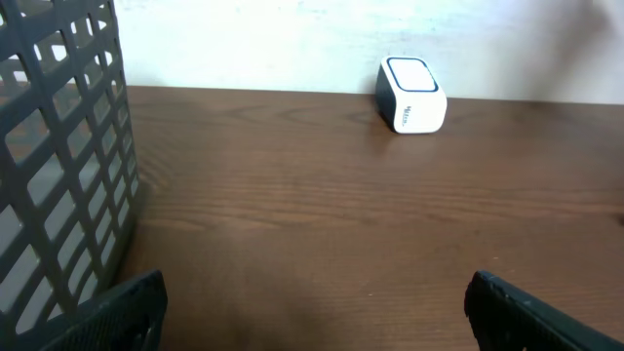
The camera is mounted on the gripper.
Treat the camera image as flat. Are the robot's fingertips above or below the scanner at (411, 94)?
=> Below
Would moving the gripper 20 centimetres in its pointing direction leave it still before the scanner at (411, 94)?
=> Yes
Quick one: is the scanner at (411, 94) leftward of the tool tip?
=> No
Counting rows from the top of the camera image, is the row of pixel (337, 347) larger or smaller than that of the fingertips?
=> Larger
